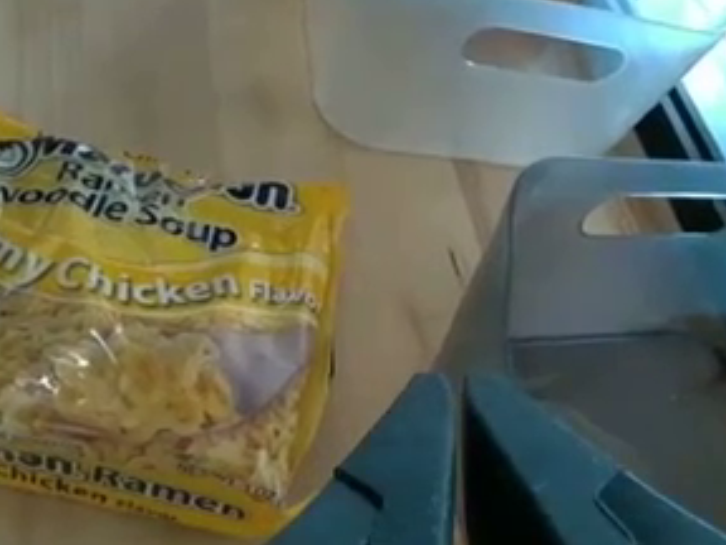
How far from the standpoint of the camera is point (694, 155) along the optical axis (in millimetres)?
339

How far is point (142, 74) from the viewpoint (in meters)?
0.299

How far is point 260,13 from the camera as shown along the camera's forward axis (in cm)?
33.6

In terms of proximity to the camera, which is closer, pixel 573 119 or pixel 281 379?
pixel 281 379

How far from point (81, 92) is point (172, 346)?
127mm

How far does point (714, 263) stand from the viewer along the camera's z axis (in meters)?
0.276

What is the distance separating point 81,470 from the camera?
19.4cm

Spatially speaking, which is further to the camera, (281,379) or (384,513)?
(281,379)

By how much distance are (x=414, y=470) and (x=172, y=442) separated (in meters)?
0.122

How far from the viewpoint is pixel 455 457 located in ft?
0.267

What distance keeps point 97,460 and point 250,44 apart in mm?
191

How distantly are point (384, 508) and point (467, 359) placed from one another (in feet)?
0.600

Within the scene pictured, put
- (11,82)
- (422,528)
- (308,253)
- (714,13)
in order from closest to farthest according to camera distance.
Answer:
(422,528) → (308,253) → (11,82) → (714,13)

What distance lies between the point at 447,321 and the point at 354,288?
0.109ft

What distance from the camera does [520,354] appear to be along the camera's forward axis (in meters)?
0.275

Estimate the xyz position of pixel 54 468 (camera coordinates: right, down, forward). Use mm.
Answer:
(-73, 46, 195)

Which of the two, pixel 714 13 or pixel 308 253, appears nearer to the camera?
pixel 308 253

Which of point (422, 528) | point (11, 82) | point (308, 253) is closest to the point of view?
point (422, 528)

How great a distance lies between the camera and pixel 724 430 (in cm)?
28.1

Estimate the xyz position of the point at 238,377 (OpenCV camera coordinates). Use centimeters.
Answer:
(-3.1, 2.6, 20.3)

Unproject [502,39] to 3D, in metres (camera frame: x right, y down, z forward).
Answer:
(0.052, -0.086, 0.300)

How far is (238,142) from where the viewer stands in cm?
29.4

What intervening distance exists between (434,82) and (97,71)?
120mm
